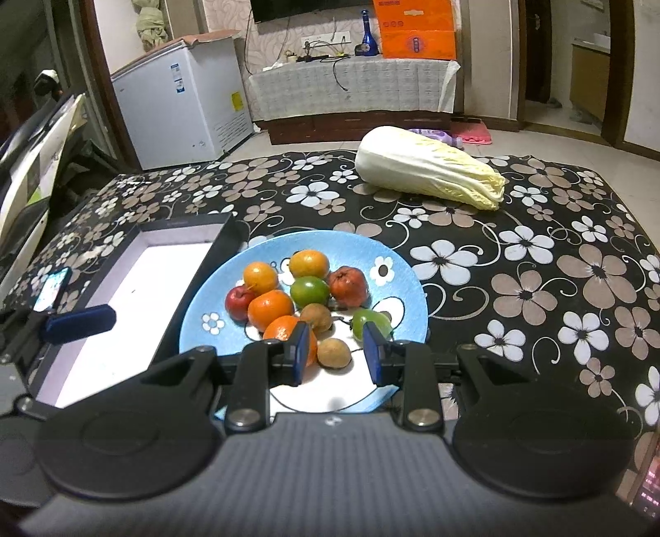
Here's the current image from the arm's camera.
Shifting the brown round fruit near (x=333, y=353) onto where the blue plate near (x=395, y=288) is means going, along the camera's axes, 54 mm right, 43 mm up and 47 mm forward.
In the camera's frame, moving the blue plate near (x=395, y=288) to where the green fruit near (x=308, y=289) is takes 75 mm left, 1 mm down and 4 mm back.
